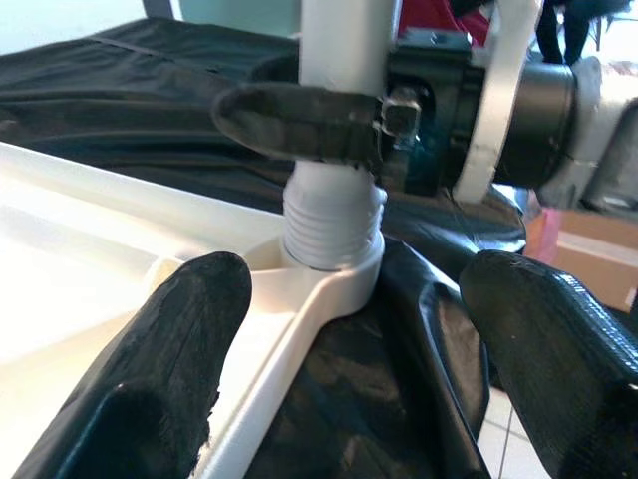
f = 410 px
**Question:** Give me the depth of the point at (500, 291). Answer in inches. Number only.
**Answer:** 3.3

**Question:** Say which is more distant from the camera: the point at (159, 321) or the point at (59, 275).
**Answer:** point at (59, 275)

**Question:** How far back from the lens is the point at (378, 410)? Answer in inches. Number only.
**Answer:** 7.2

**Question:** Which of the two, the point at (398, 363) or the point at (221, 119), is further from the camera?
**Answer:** point at (398, 363)

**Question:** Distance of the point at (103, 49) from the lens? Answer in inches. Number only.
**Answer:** 22.8

